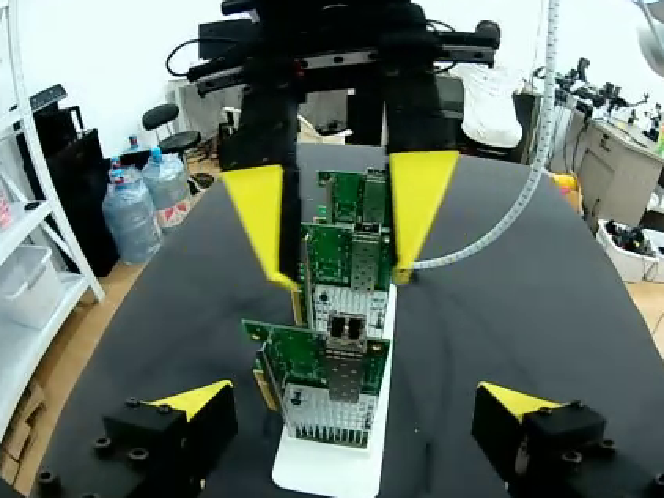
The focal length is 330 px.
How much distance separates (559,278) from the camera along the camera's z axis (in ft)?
1.219

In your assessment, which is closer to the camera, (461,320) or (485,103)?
(461,320)

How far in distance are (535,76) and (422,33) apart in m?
2.516

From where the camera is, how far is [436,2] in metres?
2.093

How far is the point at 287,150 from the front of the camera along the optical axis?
0.138m

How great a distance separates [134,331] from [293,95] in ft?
1.003

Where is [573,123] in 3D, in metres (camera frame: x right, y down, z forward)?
(1.622, -0.887, 1.701)

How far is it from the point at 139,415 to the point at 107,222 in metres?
1.742

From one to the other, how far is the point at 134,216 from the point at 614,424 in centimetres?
177.5

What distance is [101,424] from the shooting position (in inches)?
8.72

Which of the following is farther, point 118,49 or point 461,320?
point 118,49

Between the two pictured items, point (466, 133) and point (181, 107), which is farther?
point (181, 107)

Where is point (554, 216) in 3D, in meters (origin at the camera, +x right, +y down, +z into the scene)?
(0.398, -0.063, 0.497)

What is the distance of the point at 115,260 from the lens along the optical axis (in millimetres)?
1547

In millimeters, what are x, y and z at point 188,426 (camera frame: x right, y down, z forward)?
(-38, 45, 71)

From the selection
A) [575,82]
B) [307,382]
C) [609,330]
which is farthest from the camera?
[575,82]

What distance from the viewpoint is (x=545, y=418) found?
6.4 cm

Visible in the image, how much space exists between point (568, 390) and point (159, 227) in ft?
6.058

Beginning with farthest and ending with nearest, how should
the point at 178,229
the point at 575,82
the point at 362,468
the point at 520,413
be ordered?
the point at 575,82
the point at 178,229
the point at 362,468
the point at 520,413

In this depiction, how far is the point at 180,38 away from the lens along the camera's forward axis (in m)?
2.182

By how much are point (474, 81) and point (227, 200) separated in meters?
1.821

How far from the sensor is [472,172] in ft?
2.039

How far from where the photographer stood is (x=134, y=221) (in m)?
1.431
